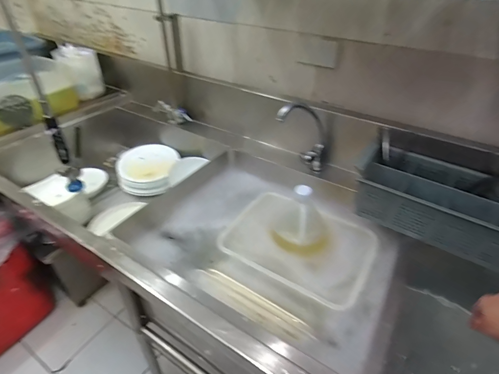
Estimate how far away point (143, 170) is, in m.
1.133
